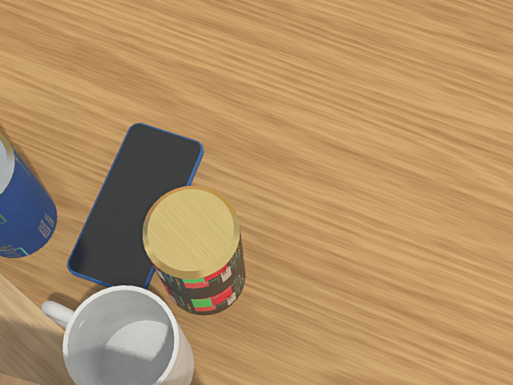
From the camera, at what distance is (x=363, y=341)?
1.966 feet

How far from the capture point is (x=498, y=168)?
2.135 feet

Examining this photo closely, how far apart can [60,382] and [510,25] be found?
505 millimetres

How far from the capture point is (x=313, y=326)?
604mm

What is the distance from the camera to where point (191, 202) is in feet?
1.687

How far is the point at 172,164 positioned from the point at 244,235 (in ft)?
0.289

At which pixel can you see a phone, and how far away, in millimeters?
[127,204], 636 millimeters

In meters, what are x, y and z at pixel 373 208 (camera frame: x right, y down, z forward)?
(0.099, 0.013, 0.640)

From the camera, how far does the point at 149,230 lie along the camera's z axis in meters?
0.507

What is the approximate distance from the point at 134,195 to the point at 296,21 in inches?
8.90

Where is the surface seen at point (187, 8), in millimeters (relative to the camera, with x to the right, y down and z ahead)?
(-66, -174, 717)

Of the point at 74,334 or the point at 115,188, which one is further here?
the point at 115,188

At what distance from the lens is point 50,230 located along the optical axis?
2.052ft

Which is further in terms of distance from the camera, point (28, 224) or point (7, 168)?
point (28, 224)

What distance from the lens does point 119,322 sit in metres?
0.583

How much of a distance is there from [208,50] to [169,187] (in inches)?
5.58

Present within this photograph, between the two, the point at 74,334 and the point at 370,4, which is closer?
the point at 74,334

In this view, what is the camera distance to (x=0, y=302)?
614mm
